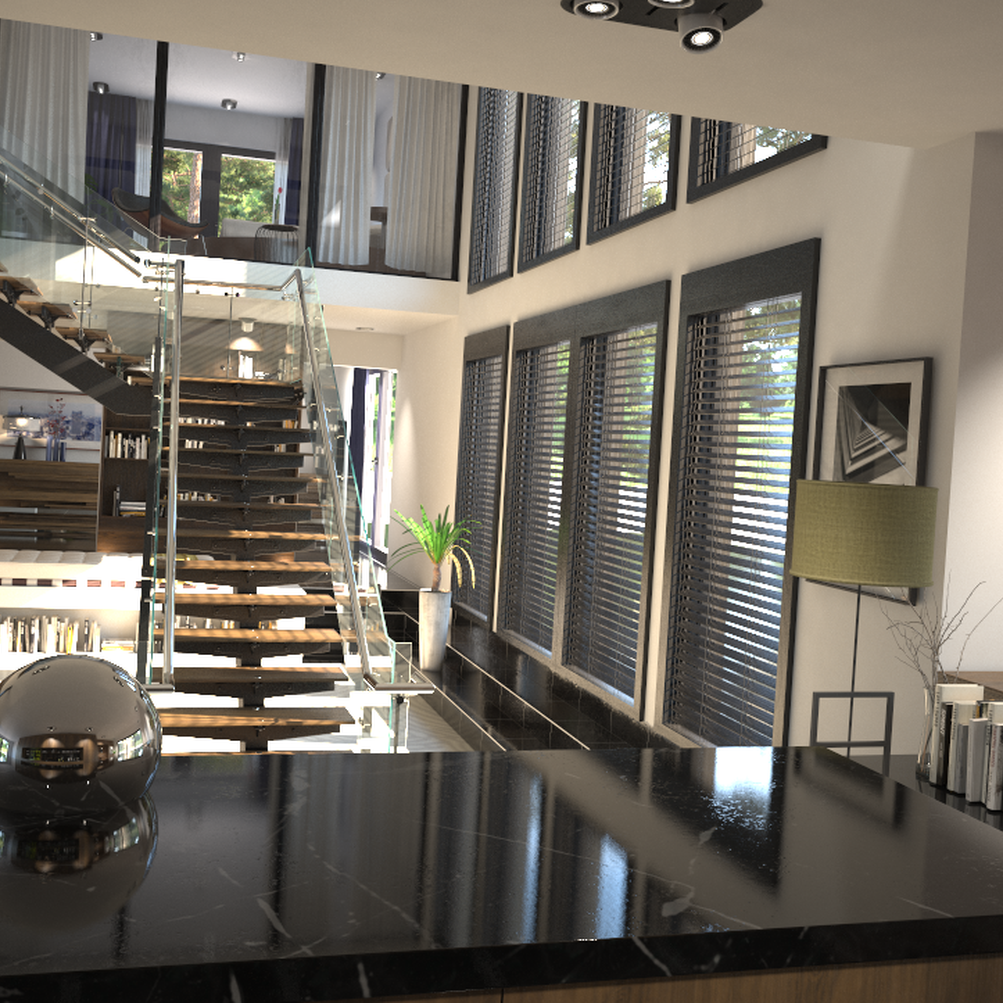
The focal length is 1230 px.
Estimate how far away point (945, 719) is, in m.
3.94
